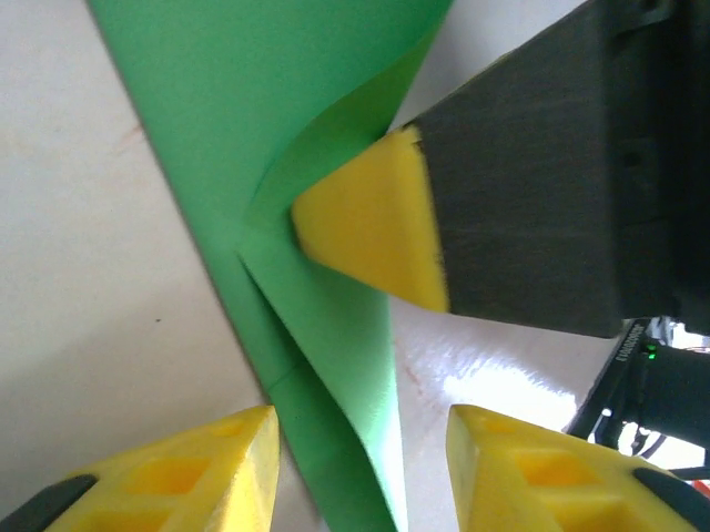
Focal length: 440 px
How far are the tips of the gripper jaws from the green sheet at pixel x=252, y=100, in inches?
3.0
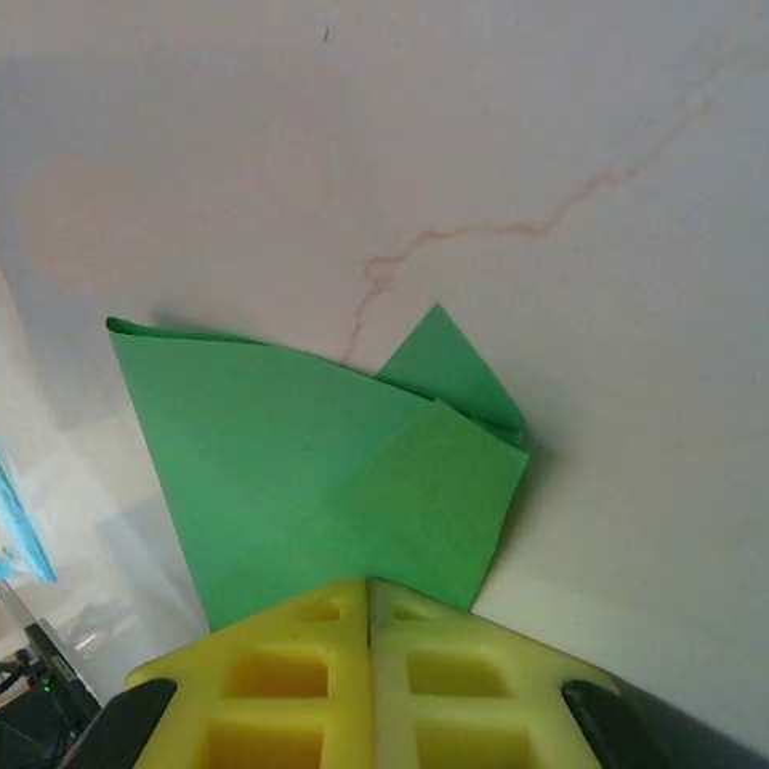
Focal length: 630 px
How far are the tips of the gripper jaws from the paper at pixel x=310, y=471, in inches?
0.9
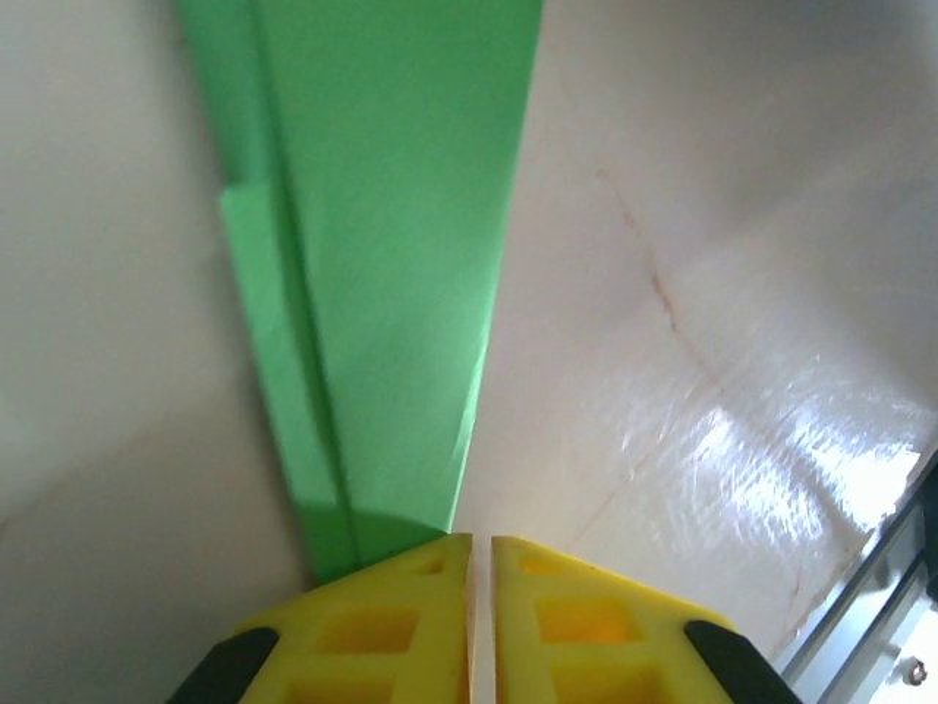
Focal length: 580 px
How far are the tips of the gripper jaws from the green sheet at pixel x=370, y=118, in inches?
2.7
